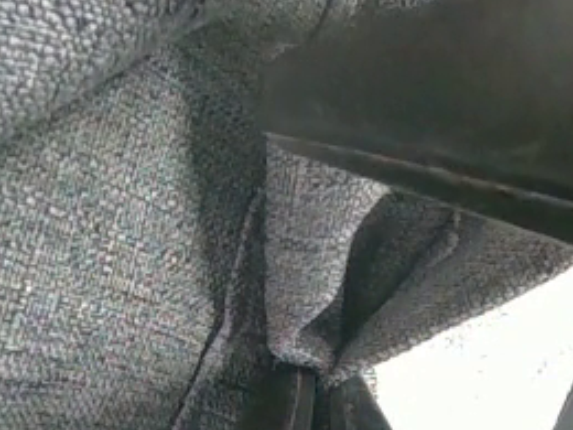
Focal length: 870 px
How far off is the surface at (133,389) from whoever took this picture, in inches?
4.9 inches

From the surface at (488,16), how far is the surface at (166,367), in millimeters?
69 millimeters

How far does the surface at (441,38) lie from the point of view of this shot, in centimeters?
9.3 centimeters

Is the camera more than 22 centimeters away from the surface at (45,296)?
no

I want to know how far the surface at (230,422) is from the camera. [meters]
0.140 meters

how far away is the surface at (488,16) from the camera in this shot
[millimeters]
92 millimeters

